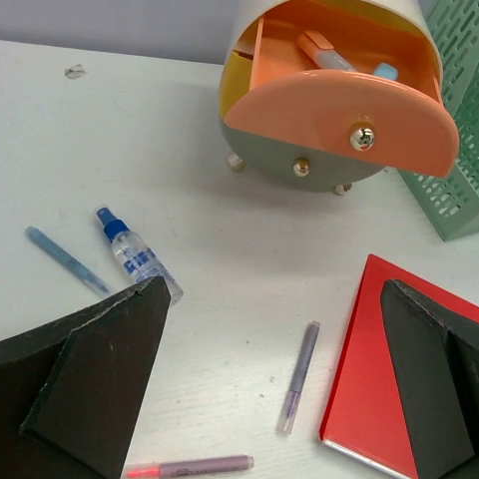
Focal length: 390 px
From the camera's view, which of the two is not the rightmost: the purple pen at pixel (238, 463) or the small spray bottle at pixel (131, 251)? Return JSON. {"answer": "the small spray bottle"}
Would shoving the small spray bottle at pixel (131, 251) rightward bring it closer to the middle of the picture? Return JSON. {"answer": "yes"}
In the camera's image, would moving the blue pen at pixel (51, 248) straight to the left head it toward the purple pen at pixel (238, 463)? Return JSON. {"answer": "no"}
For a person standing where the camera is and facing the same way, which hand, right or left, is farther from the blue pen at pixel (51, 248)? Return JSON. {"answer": "right"}
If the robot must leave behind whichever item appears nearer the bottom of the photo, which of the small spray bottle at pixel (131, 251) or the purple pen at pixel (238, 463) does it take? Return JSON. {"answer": "the small spray bottle"}
